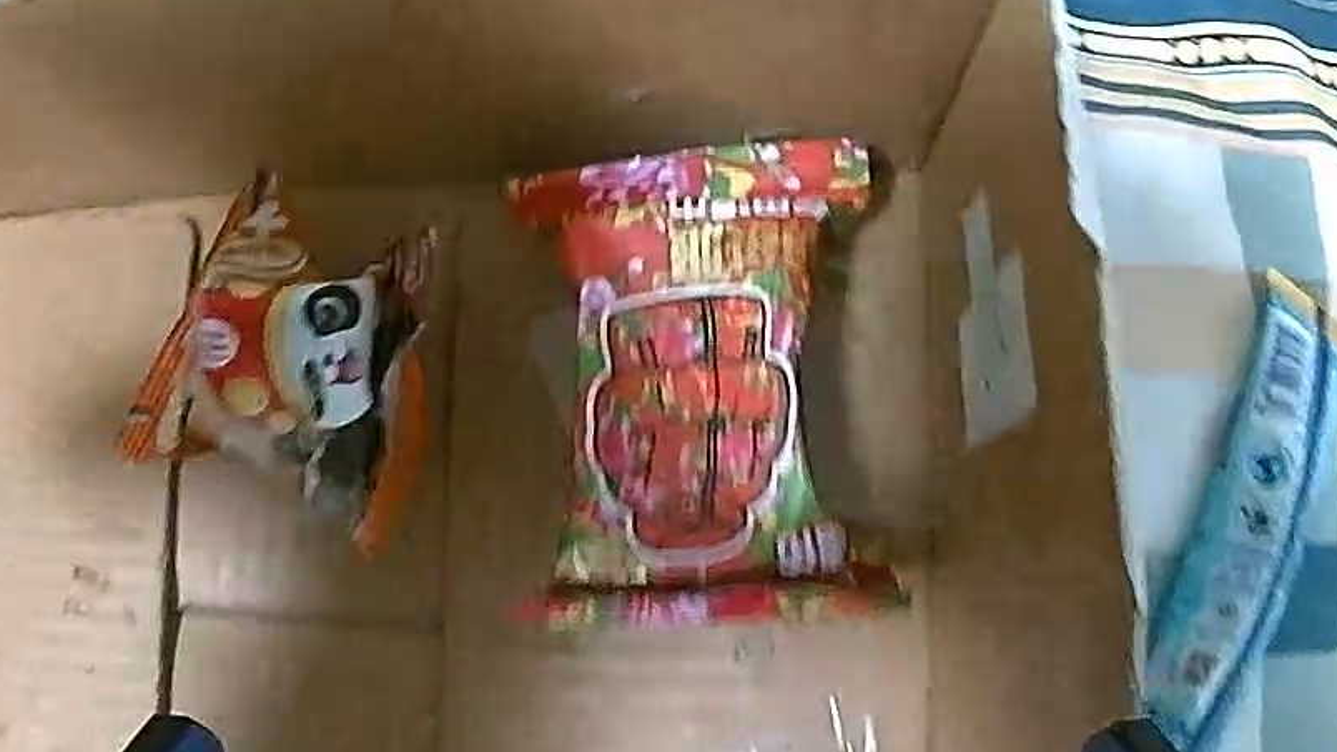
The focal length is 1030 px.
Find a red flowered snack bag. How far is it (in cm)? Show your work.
Location: (695, 410)
Edges: (690, 148), (739, 602)
Span in pixels = √((739 − 690)² + (602 − 148)²) = 457 px
Physical span ≈ 10.0 cm
Distance = focal length × physical span ÷ span in pixels = 1030 × 10.0 ÷ 457 = 22.5 cm
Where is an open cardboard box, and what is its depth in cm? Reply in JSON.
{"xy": [1056, 235], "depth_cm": 15.3}
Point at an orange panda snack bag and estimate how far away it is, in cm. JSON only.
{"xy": [300, 363], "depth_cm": 20.8}
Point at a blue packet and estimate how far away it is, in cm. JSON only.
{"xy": [1254, 501], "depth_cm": 21.6}
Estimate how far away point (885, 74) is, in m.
0.203
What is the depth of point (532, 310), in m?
0.252
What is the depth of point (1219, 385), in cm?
23.3
